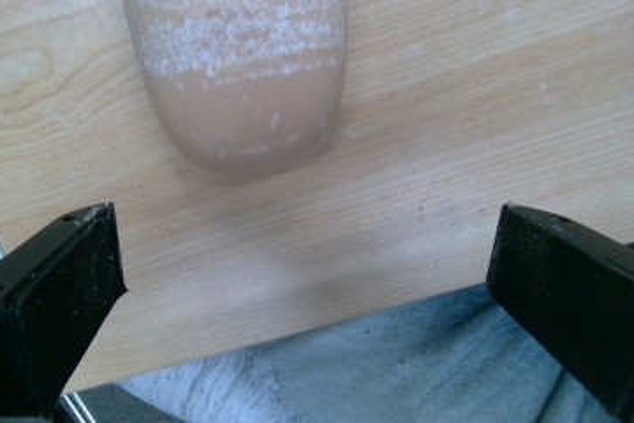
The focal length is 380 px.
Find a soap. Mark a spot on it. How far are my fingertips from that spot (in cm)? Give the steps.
Where the fingertips would meet: at (296, 237), depth ~ 11.4 cm
Soap: at (243, 83), depth ~ 9.6 cm
Ahead = object depth - fingertip depth = 9.6 - 11.4 = -1.8 cm
Right of the fingertips ~ -1.5 cm
Down from the fingertips ~ -3.9 cm
Straight-line distance = sqrt(ahead**2 + right**2 + down**2) = sqrt((-1.8)**2 + (-1.5)**2 + (-3.9)**2) = 4.5 cm
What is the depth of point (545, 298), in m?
0.076
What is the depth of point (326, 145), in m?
0.128
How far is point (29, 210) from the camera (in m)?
0.137
